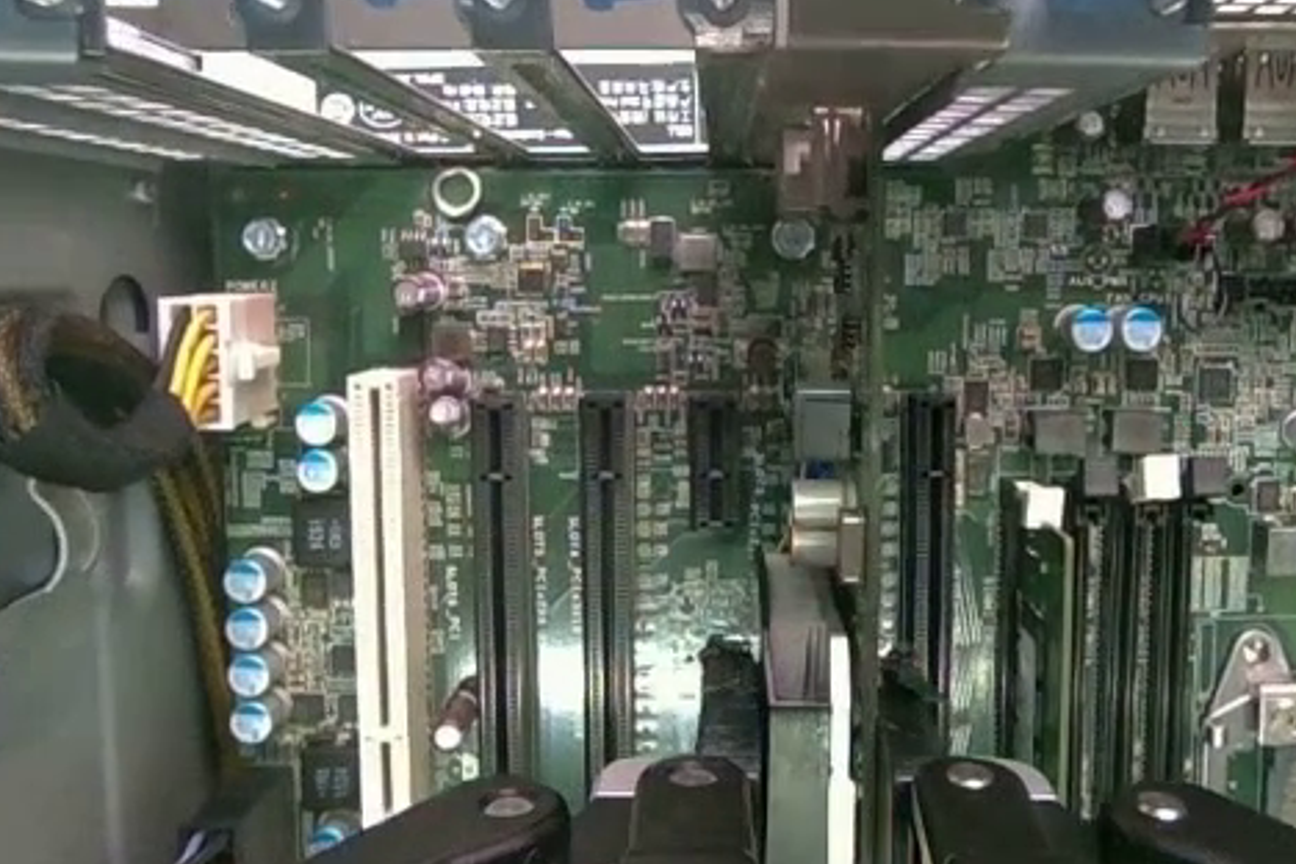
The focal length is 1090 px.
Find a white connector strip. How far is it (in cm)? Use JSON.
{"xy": [383, 394], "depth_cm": 19.6}
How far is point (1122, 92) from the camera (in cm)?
11.9
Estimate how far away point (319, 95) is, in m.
0.14
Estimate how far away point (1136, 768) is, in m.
0.22
